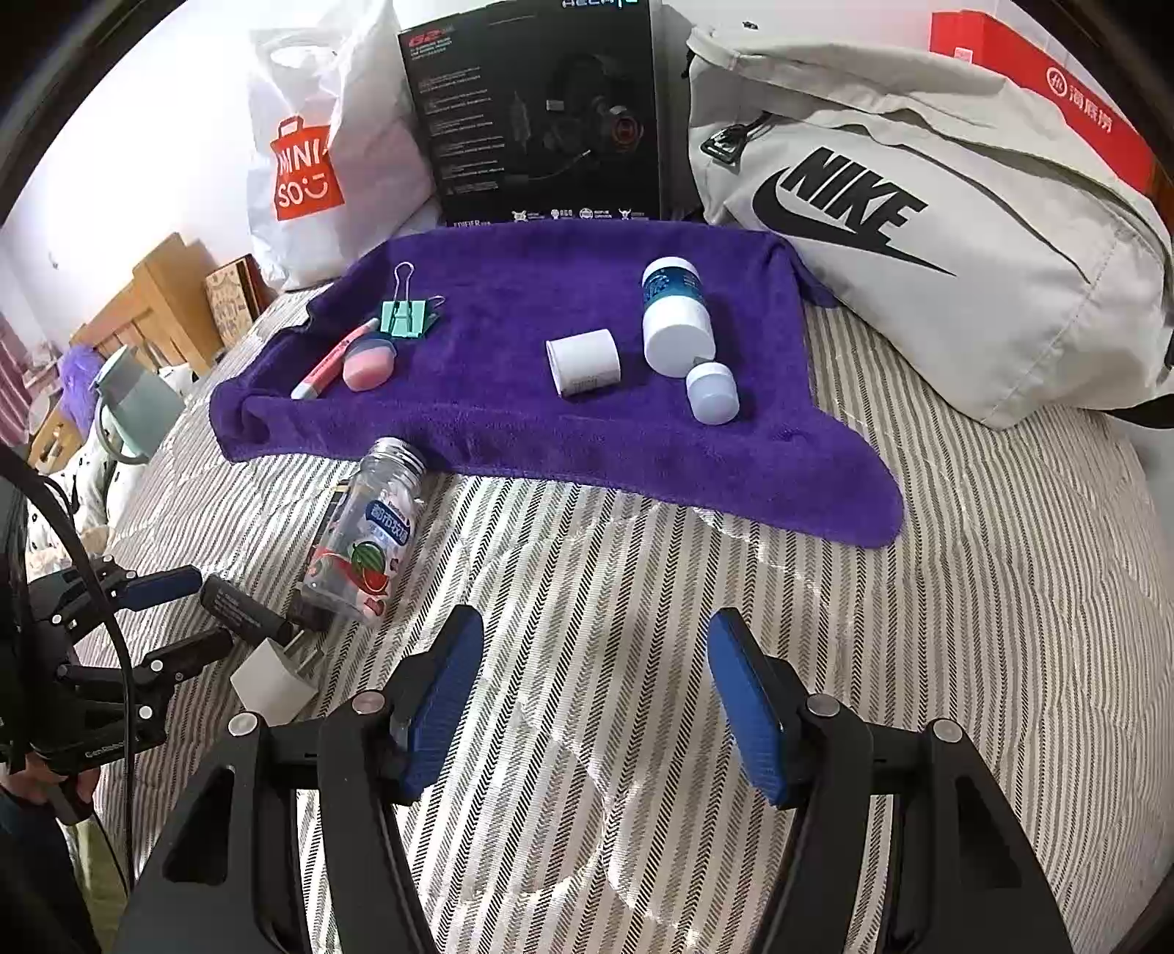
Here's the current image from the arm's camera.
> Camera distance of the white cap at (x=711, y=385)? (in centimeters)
Roughly 19.4 cm from the viewpoint.
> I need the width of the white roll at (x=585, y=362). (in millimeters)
Something like 33 mm.
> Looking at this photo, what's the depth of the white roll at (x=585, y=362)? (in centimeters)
The white roll at (x=585, y=362) sits about 20.9 cm away.
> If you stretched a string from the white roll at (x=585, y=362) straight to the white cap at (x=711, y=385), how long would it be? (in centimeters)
6.1 cm
